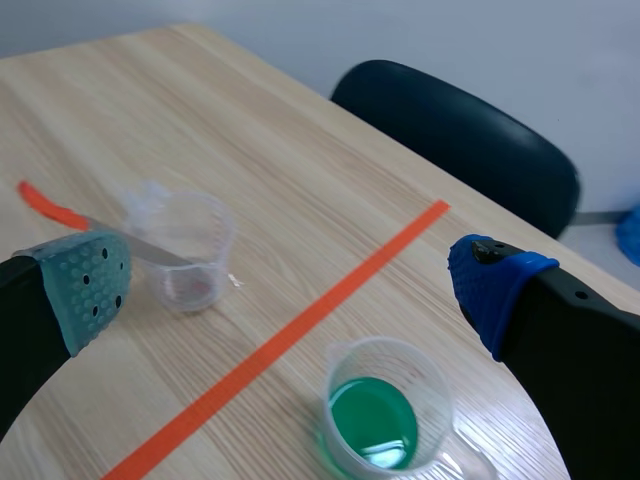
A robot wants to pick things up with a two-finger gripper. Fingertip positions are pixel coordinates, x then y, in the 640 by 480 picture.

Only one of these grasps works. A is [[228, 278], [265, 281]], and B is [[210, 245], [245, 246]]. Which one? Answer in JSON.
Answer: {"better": "B", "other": "finger_hits_object"}

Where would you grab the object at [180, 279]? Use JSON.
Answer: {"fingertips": [[119, 257], [168, 249]]}

